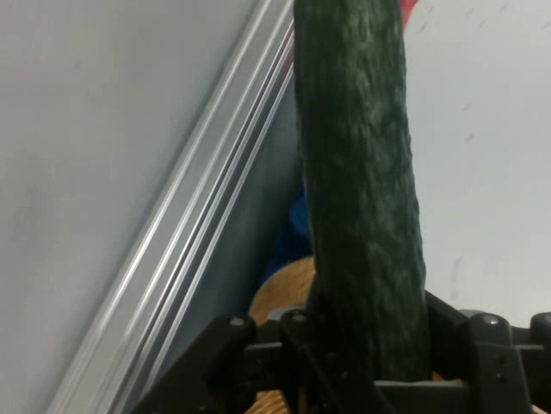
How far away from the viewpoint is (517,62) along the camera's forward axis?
0.485 m

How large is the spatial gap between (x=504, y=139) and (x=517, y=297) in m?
0.143

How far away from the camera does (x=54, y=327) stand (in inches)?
16.79

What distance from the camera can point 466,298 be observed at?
1.273 ft

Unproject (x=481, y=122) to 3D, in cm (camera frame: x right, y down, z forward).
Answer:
(18.1, -7.3, 46.1)

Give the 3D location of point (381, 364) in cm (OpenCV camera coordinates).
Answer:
(2.7, 4.1, 13.5)

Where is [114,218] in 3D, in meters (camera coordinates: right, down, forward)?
(-0.141, 0.011, 0.458)

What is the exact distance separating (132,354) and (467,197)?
0.307 meters

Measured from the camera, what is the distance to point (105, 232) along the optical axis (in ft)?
1.477

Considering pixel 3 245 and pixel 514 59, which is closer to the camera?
pixel 3 245

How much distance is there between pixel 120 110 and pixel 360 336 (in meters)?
0.355

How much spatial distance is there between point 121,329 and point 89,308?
0.034 m

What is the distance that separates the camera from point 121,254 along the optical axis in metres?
0.475

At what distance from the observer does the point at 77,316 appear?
1.457 ft

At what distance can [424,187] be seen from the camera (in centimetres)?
44.2

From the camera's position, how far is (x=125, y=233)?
47.3 cm

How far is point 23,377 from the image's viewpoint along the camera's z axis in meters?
0.411

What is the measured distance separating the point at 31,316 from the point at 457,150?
37.2 centimetres
